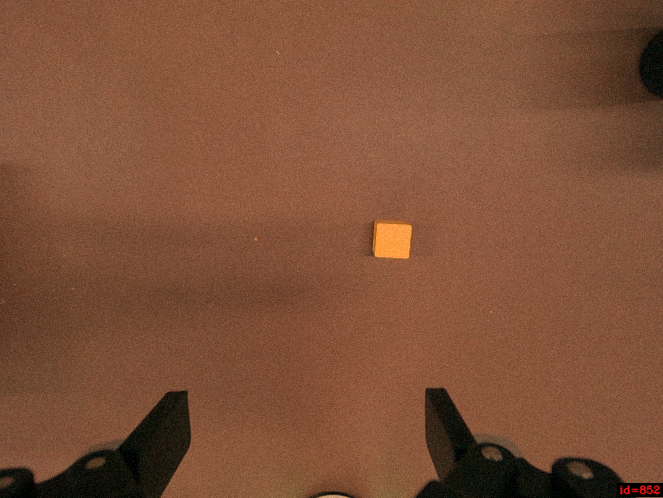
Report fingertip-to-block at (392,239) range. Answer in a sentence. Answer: The block at (392,239) is located 42.8 cm from the end effector's fingertips.
